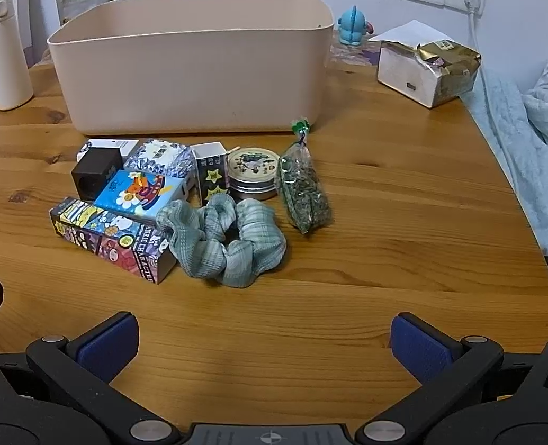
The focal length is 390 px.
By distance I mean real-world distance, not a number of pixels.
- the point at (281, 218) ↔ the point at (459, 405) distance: 25 cm
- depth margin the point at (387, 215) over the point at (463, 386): 25 cm
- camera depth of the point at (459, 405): 7 cm
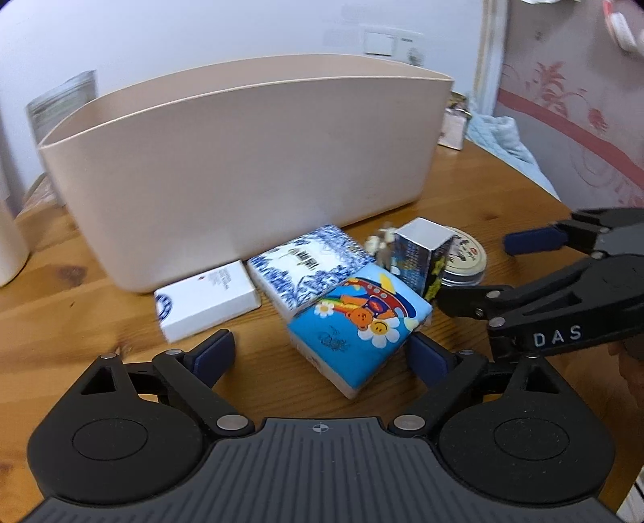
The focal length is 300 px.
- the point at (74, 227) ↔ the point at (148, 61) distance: 36 cm
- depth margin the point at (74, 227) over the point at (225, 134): 12 cm
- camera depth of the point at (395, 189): 23 cm
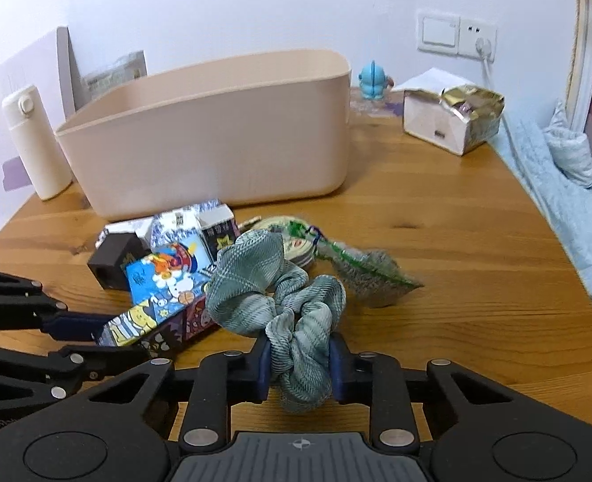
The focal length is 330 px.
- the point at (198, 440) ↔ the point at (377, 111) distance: 54 cm
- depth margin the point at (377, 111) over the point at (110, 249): 26 cm
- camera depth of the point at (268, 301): 14 cm
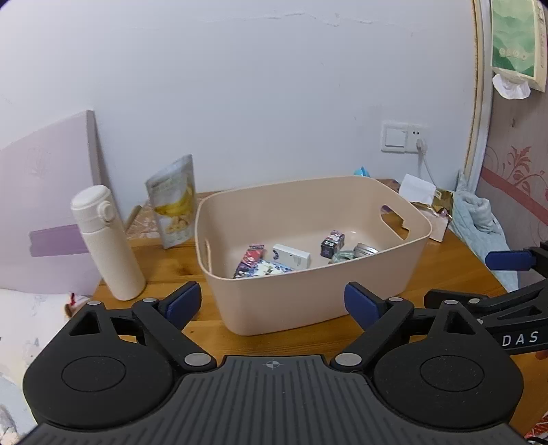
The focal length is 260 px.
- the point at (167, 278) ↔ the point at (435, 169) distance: 84 cm
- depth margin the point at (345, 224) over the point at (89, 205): 21 cm
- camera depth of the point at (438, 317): 8 cm
